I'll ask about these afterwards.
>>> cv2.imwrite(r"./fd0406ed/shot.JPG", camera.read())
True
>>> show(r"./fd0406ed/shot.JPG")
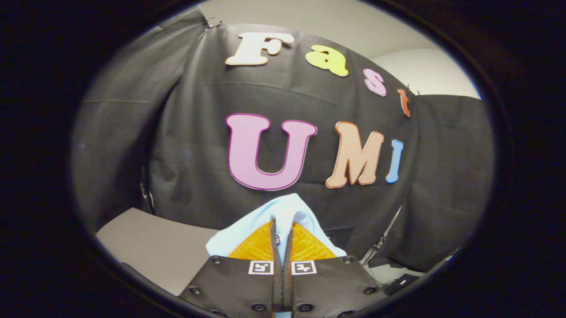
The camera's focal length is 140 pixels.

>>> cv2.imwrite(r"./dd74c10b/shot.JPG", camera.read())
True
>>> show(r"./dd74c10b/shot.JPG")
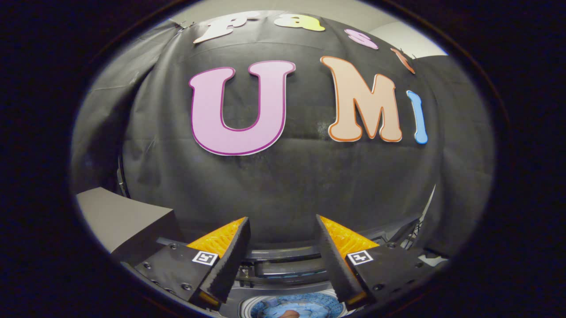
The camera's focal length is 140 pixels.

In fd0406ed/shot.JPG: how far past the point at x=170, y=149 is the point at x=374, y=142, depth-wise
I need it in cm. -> 18.6
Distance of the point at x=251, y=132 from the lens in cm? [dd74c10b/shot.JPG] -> 28.0
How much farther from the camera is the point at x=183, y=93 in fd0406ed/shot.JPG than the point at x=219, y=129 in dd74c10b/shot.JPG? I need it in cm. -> 10.4
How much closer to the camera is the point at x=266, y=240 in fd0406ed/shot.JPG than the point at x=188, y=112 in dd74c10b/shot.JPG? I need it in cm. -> 17.7
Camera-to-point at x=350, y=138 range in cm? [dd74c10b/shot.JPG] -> 29.6
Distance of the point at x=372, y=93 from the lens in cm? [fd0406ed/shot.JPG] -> 57.7
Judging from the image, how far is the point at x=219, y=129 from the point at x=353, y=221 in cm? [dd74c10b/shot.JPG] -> 42.4
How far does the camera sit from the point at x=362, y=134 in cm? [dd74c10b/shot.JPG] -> 29.8
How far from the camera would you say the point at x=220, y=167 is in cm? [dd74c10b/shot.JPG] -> 29.0
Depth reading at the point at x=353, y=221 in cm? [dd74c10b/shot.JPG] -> 33.8
